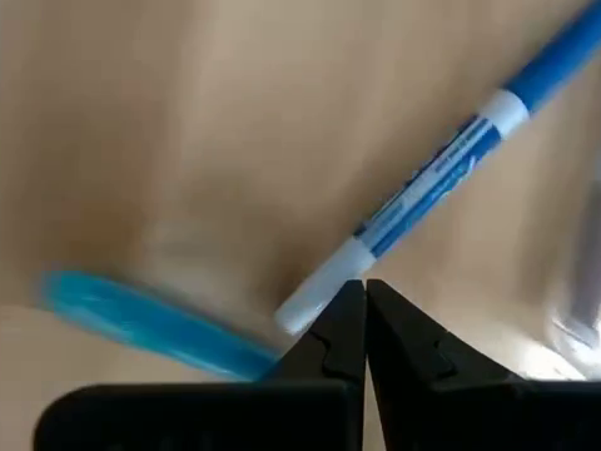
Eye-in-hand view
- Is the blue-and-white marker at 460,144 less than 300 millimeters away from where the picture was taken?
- Yes
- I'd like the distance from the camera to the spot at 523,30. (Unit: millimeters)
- The estimated depth of the spot at 523,30 from the camera is 111 millimeters.
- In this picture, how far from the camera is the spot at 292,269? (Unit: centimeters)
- The camera is separated from the spot at 292,269 by 11.2 centimeters.
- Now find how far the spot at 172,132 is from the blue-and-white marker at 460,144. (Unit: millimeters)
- A straight line from the blue-and-white marker at 460,144 to the spot at 172,132 would be 76 millimeters long.
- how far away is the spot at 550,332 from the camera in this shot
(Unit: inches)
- From where the picture was taken, the spot at 550,332 is about 5.2 inches away.
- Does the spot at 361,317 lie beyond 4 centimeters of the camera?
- Yes
